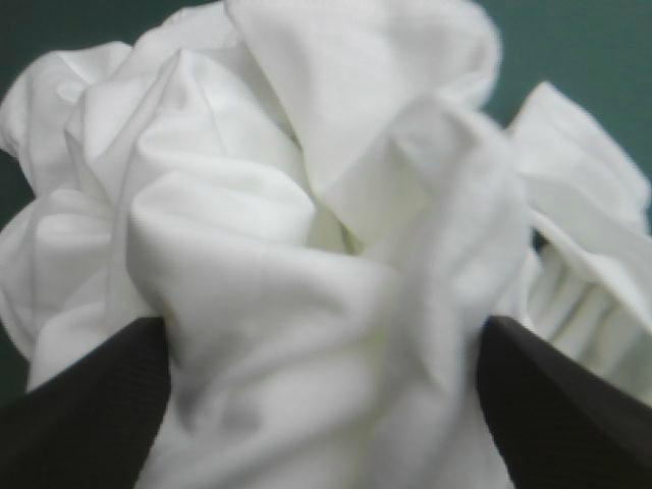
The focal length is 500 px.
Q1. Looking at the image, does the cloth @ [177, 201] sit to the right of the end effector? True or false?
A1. false

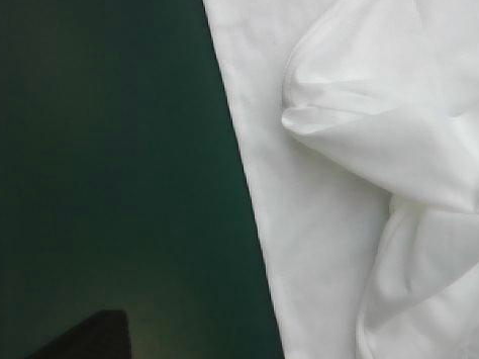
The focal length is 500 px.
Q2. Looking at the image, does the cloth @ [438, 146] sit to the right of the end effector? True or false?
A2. true

